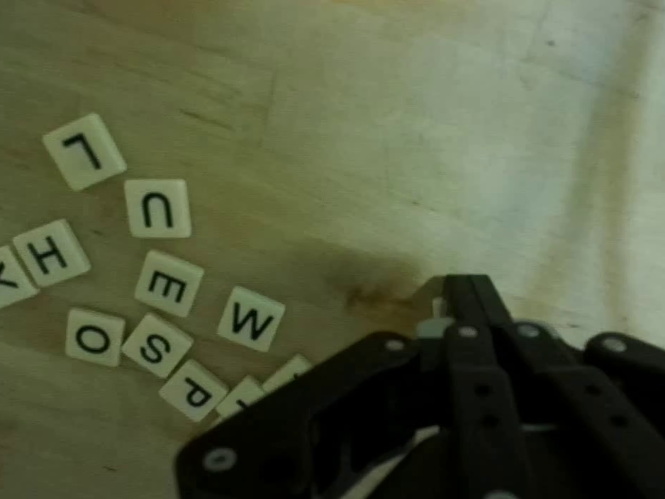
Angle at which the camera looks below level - 71 deg
